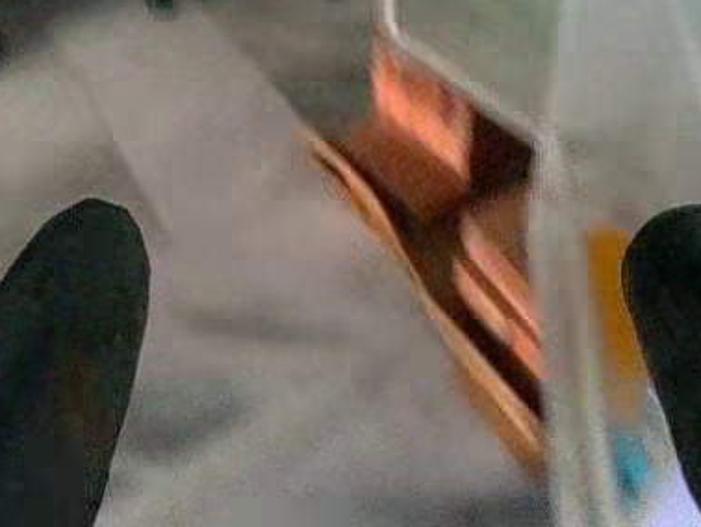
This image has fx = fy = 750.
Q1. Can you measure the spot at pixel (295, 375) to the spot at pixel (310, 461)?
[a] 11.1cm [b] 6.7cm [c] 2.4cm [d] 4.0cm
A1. [a] 11.1cm

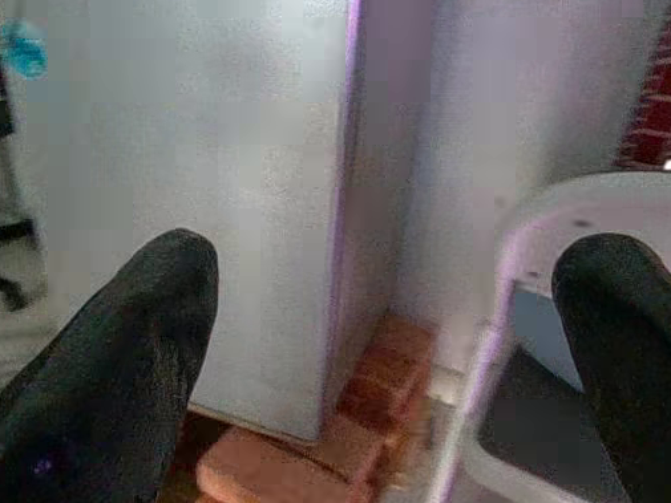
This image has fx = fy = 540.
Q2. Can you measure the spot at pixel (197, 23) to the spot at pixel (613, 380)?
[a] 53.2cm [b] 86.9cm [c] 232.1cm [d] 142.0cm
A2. [a] 53.2cm

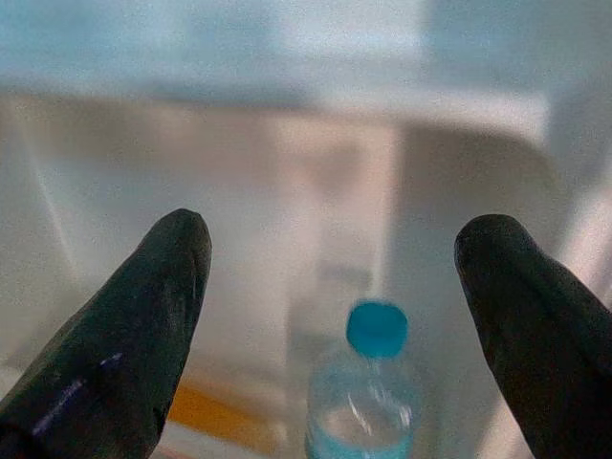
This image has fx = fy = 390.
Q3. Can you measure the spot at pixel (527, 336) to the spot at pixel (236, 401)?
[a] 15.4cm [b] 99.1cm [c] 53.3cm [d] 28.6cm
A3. [d] 28.6cm

